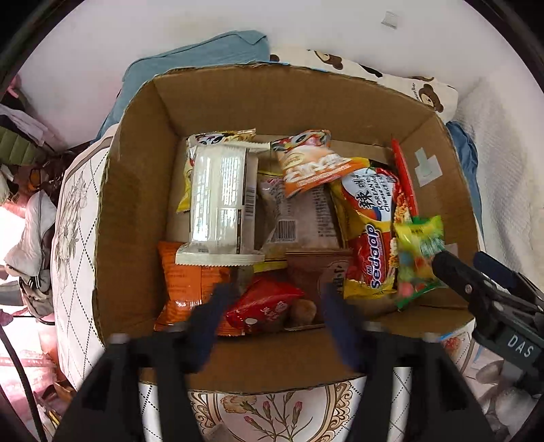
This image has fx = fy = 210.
Operator: Give me the depth of the open cardboard box at [135, 211]. No need to be exact.
Robot: 15 cm
Operator: Find the difference in distance from the camera, the spot at [413, 221] versus the blurred green candy bag at [420, 251]. No need to be exact.
Robot: 3 cm
Operator: Which one is closer up, the red packet at [265, 306] or the spot at [216, 380]?
Robot: the spot at [216, 380]
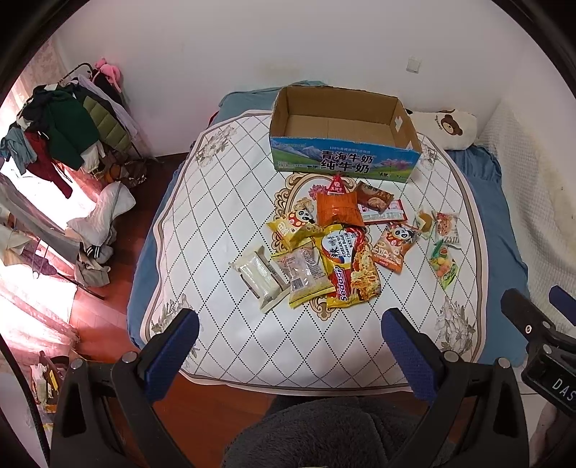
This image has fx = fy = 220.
Operator: Give me the depth of the spot at [303, 206]. No need to be exact.
Robot: 39 cm
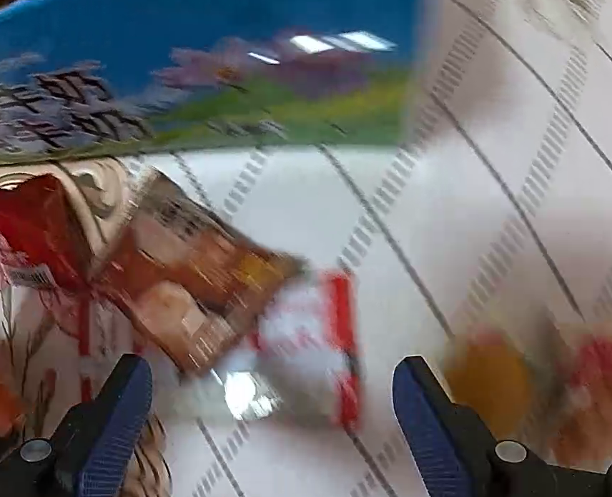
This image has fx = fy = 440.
Operator: Give me the depth of the spot at [128, 480]. No need to be exact.
Robot: 16 cm
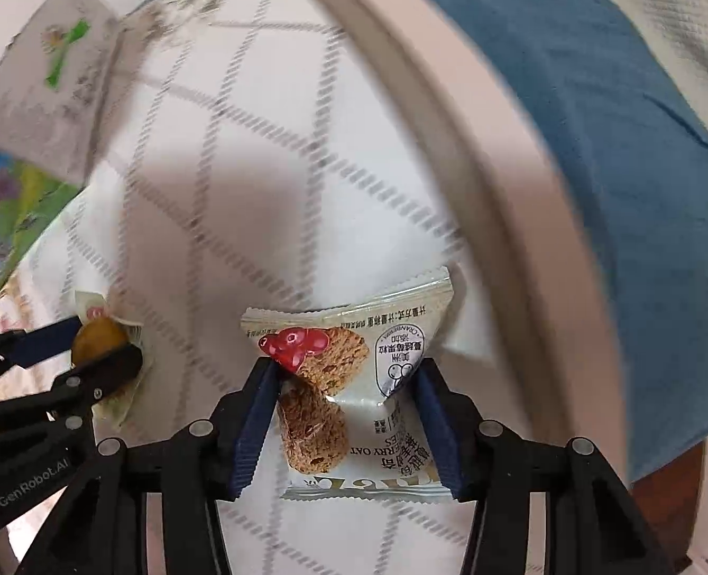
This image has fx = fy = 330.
Operator: Give me the depth of the spot at [427, 190]. No need to be exact.
Robot: 10 cm
